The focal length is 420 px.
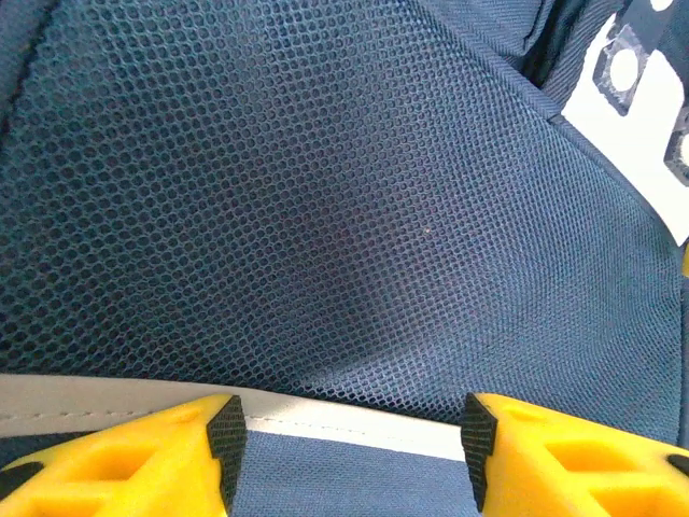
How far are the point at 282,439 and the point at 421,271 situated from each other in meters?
0.06

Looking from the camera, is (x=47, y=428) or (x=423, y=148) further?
(x=423, y=148)

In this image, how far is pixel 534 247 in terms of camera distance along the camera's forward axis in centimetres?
13.7

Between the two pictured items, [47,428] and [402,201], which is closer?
[47,428]

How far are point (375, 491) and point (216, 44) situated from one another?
12.3 centimetres

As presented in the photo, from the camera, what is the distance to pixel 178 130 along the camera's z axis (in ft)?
0.28

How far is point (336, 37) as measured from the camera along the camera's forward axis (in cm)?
9.9

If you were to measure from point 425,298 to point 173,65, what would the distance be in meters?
0.08

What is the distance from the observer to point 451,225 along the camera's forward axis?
0.12 metres

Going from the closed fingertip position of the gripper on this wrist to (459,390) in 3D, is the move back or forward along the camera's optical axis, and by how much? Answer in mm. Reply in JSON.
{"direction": "forward", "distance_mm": 35}

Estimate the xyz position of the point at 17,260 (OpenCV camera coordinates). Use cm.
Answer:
(-5.9, 0.0, 7.5)

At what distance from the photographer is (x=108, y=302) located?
0.08m

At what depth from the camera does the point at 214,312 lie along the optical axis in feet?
0.31

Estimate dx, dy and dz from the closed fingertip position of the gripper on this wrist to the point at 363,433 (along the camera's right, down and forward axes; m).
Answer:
(0.003, 0.012, 0.020)

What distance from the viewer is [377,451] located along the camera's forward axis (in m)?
0.12

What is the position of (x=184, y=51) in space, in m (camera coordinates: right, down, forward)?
(-0.033, -0.042, 0.086)

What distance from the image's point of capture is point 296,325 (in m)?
0.10

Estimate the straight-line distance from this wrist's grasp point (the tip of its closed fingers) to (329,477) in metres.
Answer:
0.03

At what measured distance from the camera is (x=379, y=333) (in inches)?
4.41

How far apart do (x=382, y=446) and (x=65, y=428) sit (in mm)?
77

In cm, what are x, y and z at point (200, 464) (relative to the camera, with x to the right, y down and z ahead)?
(-2.5, 3.5, 7.1)

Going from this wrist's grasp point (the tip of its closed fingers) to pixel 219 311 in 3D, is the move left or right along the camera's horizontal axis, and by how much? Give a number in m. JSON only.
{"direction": "left", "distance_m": 0.029}

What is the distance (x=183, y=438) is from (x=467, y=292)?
0.280ft

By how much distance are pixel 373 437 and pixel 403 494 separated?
1.08 inches

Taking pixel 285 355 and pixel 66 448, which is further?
pixel 285 355
